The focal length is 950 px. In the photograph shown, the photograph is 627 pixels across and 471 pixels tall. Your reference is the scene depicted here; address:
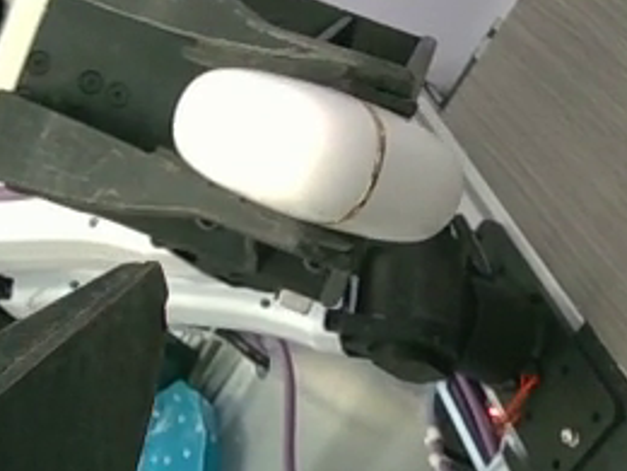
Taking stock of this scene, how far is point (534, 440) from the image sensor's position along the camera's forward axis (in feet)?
1.888

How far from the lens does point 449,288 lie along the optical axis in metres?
0.534

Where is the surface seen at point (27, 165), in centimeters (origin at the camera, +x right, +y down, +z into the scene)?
(-7.0, -1.8, 24.4)

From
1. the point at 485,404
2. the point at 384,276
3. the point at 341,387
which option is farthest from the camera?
the point at 341,387

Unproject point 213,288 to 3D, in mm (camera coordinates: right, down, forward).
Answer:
(-53, 28, 526)

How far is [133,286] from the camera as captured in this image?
13.7 centimetres

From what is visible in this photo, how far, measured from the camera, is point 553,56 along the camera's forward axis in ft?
2.214

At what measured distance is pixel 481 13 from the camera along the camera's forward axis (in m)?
0.810

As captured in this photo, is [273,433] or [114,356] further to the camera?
[273,433]

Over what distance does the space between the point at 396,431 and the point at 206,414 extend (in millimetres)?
305

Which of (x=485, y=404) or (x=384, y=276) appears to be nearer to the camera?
(x=384, y=276)

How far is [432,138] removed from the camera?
0.168 m

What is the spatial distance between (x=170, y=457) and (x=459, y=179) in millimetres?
867

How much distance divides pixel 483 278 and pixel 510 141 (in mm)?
148

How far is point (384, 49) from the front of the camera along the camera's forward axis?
0.240 m

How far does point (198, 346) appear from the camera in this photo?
3.458 feet

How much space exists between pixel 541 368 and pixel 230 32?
1.401ft

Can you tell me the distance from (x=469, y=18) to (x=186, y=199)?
65.1cm

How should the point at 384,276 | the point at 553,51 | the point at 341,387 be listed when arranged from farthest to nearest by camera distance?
1. the point at 341,387
2. the point at 553,51
3. the point at 384,276

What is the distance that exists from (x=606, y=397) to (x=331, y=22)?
0.365 m

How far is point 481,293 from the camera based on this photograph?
1.850 feet

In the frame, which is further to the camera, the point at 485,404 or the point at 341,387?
the point at 341,387

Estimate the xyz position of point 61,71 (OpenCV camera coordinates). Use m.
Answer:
(-0.066, -0.044, 0.257)
